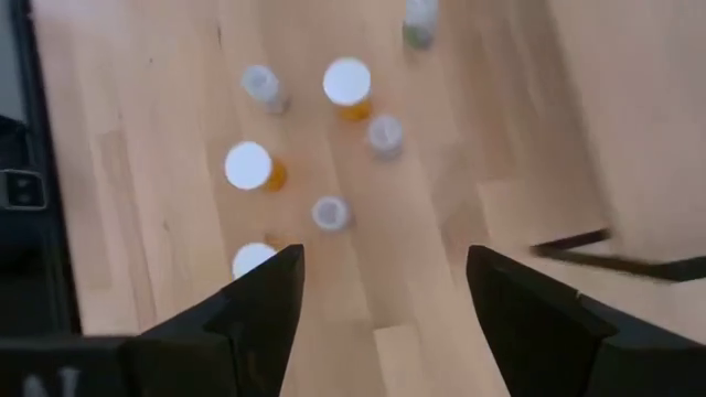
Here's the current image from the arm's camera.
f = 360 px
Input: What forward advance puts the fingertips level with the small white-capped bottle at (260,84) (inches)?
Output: Estimated 10.4 inches.
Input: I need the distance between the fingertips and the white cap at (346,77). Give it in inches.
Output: Distance is 10.0 inches.
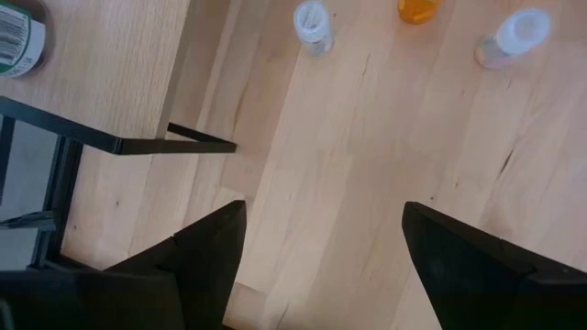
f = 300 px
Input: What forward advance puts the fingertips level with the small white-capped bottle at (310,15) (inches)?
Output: Estimated 7.9 inches.
